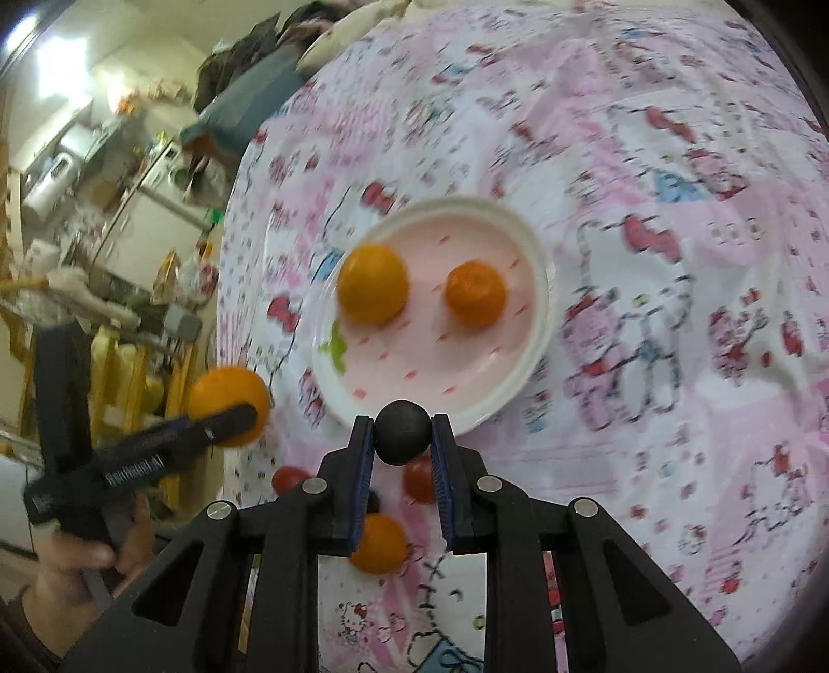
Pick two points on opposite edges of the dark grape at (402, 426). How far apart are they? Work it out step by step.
Physical span ≈ 2.6 cm
Edges: (402, 399), (402, 465)
Span in pixels = 465 - 399 = 66 px
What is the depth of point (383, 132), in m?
0.362
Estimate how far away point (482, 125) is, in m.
0.275
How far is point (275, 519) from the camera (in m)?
0.061
